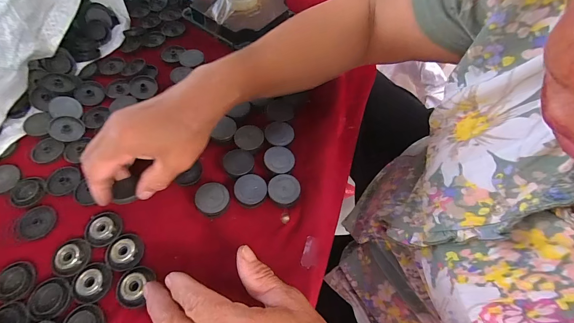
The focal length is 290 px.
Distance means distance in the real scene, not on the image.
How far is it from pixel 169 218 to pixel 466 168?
274 millimetres

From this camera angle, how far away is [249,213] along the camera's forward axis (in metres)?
0.294

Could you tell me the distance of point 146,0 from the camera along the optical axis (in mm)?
456

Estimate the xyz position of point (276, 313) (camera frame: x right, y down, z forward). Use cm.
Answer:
(-0.7, 9.8, 18.8)

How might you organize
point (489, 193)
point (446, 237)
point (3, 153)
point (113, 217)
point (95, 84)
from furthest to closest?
1. point (95, 84)
2. point (3, 153)
3. point (113, 217)
4. point (446, 237)
5. point (489, 193)

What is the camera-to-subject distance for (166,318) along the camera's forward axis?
0.196 metres

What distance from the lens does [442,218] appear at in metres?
0.254

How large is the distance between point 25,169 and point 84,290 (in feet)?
0.527

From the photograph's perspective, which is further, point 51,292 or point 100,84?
point 100,84

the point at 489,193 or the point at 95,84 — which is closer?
the point at 489,193

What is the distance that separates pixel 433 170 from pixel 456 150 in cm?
3.1

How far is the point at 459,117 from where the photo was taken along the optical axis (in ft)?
0.905

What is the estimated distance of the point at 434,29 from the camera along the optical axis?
0.260 metres

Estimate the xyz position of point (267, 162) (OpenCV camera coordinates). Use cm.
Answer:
(-2.1, 0.1, 30.9)

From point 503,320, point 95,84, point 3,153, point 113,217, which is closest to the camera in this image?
point 503,320

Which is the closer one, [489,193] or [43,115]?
[489,193]

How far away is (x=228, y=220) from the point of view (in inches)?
11.45

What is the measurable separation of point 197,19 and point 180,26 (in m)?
0.029

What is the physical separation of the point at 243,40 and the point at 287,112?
0.140 metres

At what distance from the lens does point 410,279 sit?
30.1cm

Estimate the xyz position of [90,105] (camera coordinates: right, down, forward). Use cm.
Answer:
(-24.3, -6.9, 35.2)

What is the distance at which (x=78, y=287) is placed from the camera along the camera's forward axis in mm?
245
